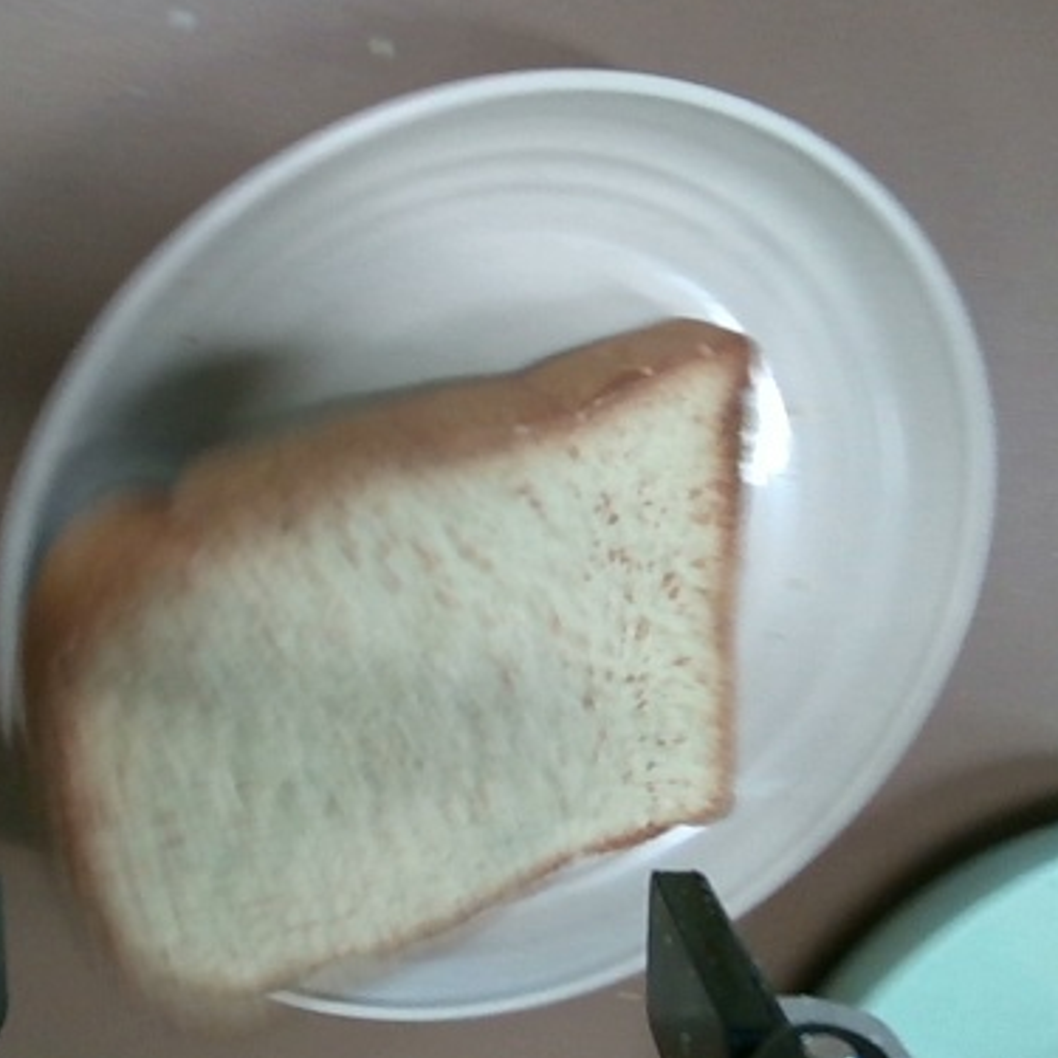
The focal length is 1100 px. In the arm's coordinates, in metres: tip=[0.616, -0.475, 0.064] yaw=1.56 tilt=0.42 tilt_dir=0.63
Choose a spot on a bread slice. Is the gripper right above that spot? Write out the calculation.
Bread slice: pixel (362, 678)
Where the gripper would land: (295, 768)
Offset right in the image ≈ 0.014 m
Offset up in the image ≈ 0.015 m
Image right, in the arm's axes = (cos(yaw), sin(yaw)) = (cos(1.56), sin(1.56)) = (0.011, 1.000)
Image up, in the arm's axes = (-sin(yaw), cos(yaw)) = (-1.000, 0.011)
Move = offset right · image right + offset up · image up = 0.014 · (0.011, 1.000) + 0.015 · (-1.000, 0.011) = (-0.015, 0.014) m
Target = tip + move = (0.616, -0.475) + (-0.015, 0.014) = (0.601, -0.461) m
Length of the move = √((-0.015)² + 0.014²) = 0.021 m
Lined up (within 0.02 m)? 0.021 ≥ 0.02, so no
